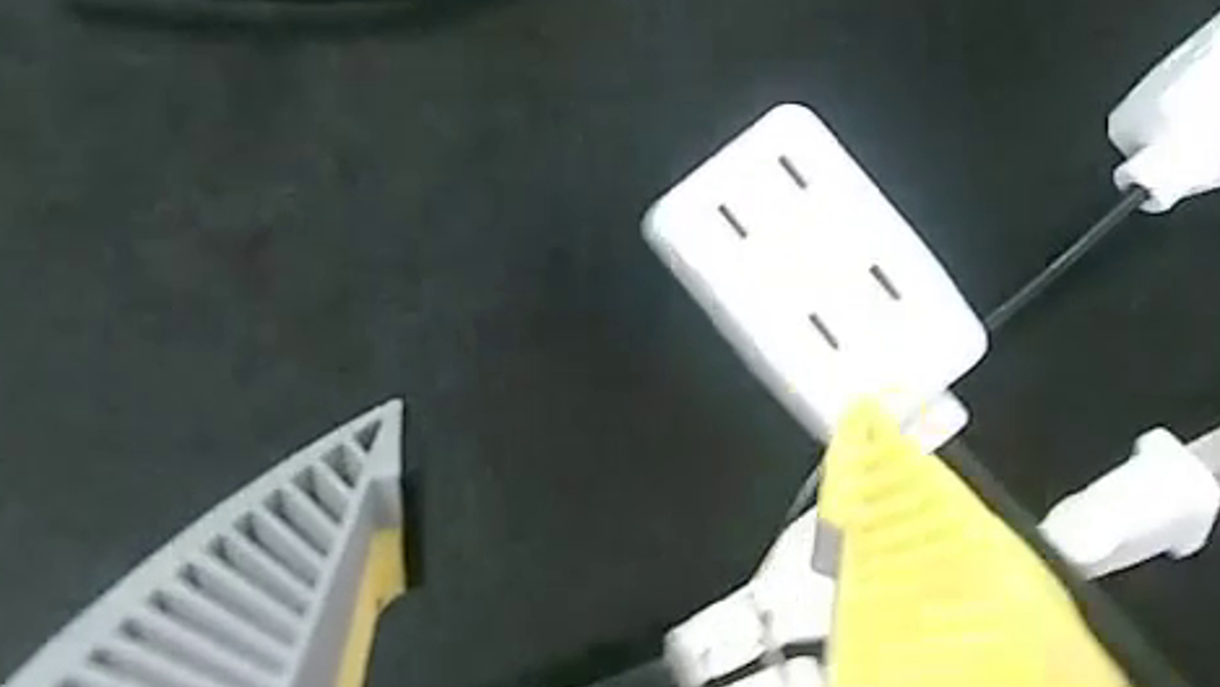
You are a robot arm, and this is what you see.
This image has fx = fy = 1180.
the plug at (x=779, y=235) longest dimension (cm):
5.6
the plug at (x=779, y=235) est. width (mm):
32
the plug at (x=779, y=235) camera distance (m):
0.184
